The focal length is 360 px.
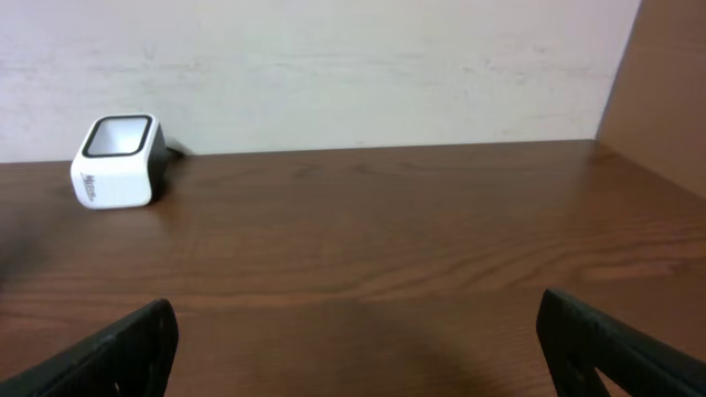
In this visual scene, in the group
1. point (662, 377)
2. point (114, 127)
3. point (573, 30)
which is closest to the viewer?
point (662, 377)

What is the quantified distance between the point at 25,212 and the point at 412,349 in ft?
1.605

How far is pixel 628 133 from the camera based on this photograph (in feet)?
1.959

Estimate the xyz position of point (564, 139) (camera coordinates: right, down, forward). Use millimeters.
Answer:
(400, -107, 663)

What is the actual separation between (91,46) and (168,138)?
0.515 feet

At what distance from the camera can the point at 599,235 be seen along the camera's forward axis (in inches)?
16.18

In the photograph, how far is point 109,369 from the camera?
0.069 meters

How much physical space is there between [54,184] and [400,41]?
1.785 ft

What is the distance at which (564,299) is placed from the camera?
8.7 centimetres

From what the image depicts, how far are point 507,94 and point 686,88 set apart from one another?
233 millimetres

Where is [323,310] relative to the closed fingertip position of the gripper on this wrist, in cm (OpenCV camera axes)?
(-2.3, 6.5, 21.8)

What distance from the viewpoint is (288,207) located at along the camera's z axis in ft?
1.493

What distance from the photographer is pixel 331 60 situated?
0.545m

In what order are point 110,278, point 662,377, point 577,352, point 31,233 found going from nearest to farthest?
point 662,377
point 577,352
point 110,278
point 31,233

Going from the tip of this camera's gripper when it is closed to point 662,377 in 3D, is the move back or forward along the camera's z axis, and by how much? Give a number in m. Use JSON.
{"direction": "back", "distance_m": 0.035}

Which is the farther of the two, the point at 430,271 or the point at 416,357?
the point at 430,271

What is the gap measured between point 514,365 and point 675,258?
0.256 m

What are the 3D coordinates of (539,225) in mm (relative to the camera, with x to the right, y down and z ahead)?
(228, 34, 427)

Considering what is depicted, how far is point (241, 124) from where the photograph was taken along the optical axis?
0.578m

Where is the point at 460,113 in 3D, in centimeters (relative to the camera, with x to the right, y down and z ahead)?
(19.0, -14.4, 61.3)

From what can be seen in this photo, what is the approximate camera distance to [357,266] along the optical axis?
361 millimetres

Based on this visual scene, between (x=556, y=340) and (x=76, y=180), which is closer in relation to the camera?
(x=556, y=340)

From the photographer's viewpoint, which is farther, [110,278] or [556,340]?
[110,278]

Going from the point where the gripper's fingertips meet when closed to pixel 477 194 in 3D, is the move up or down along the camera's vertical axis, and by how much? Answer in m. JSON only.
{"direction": "up", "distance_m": 0.038}

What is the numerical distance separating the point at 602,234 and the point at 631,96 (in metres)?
0.322

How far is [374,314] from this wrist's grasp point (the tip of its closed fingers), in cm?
22.5

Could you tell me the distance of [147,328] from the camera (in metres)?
0.082
